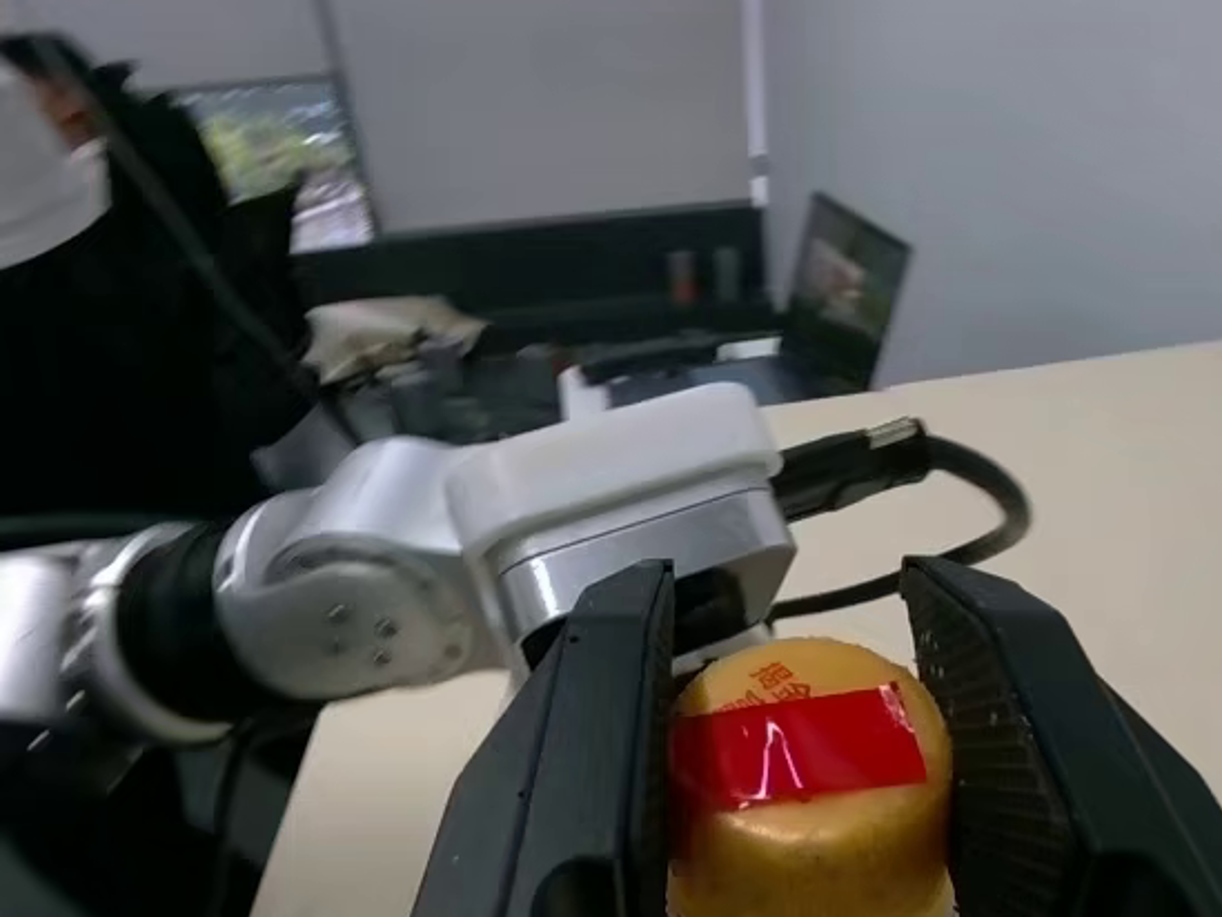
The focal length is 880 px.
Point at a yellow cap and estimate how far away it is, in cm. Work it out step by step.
Position in the image: (818, 893)
Edge pixels: (702, 814), (947, 814)
Apparent size = 947 - 702 = 245 px
Actual size ≈ 2.2 cm
Depth = focal length · actual size / apparent size = 880 · 2.2 / 245 = 7.9 cm
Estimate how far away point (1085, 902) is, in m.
0.061
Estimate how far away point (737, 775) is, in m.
0.080
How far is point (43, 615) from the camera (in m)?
0.242
